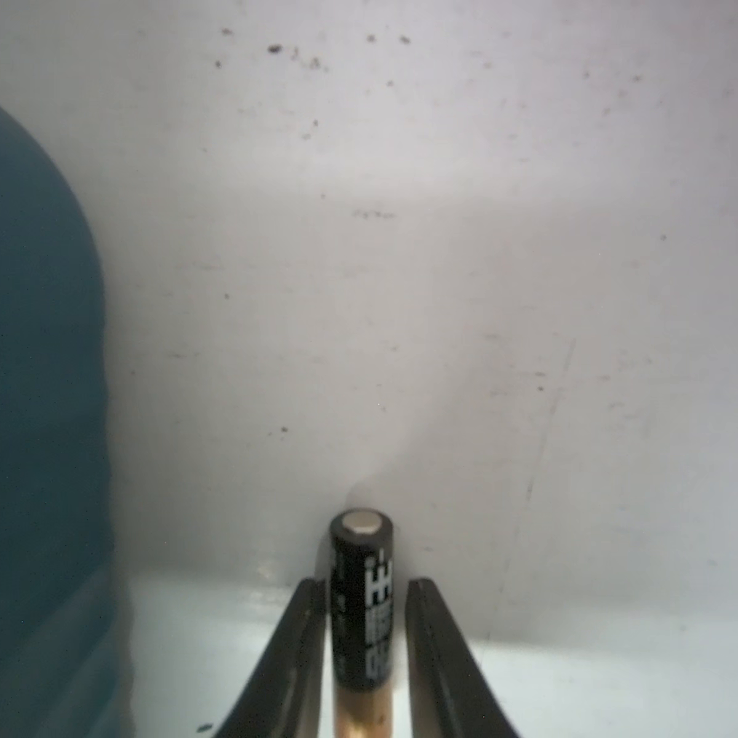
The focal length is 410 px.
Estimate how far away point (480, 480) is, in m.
0.094
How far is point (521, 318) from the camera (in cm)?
8.7
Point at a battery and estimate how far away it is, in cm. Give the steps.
Pixel: (361, 588)
Opposite edges: (331, 623), (392, 623)
Span in pixels = 392 - 331 = 61 px
Physical span ~ 1.3 cm
Distance = focal length * physical span / span in pixels = 410 * 1.3 / 61 = 8.7 cm
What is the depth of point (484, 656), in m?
0.100
